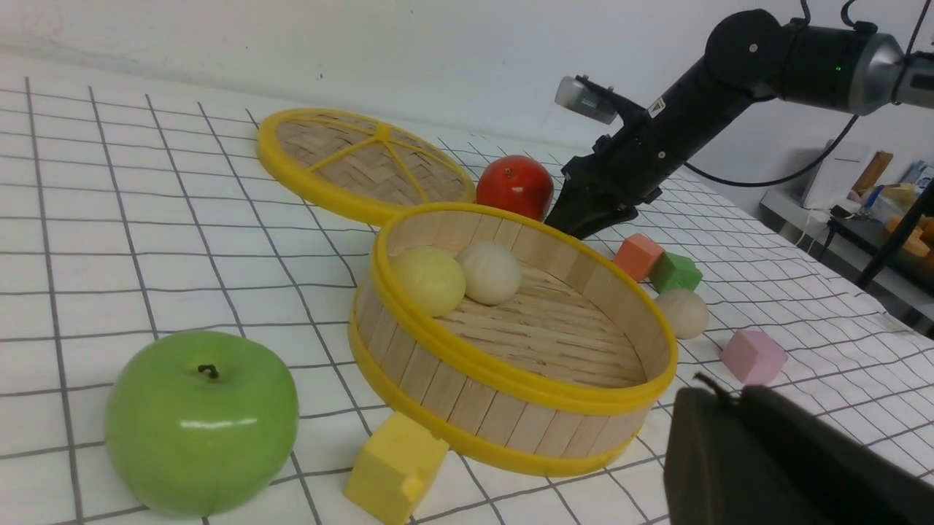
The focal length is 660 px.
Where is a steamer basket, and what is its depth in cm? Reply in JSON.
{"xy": [511, 422], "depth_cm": 36.9}
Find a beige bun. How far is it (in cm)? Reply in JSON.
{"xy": [683, 313], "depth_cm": 59.4}
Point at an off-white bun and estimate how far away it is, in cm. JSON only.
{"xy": [491, 272], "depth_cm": 47.3}
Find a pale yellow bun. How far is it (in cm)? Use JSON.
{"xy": [428, 280], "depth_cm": 42.4}
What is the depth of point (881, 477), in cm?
8.8
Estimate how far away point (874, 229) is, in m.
1.376
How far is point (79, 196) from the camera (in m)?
0.451
